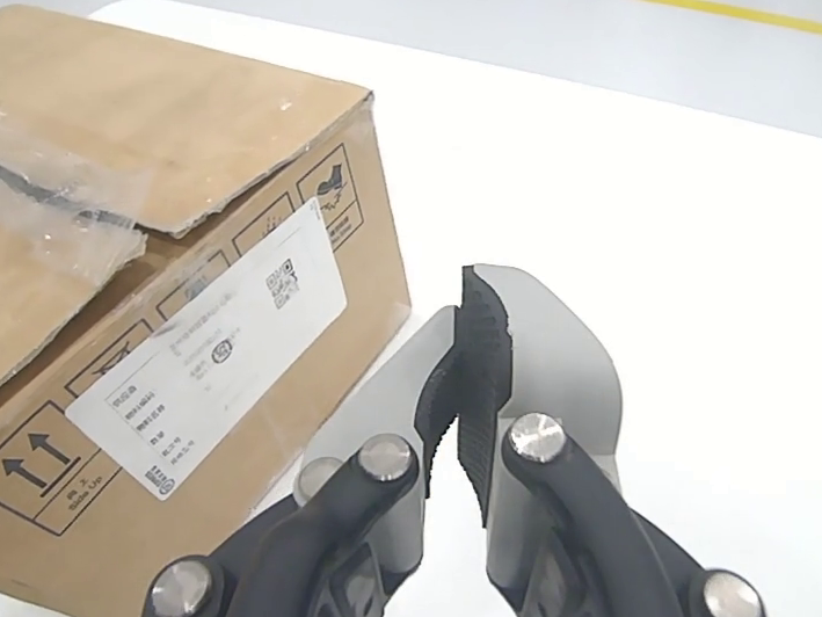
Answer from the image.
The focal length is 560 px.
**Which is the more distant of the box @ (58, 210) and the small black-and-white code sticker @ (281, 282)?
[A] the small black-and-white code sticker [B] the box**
A

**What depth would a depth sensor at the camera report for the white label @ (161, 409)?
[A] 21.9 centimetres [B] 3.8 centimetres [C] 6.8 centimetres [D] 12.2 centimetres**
A

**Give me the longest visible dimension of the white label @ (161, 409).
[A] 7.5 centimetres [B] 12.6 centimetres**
B

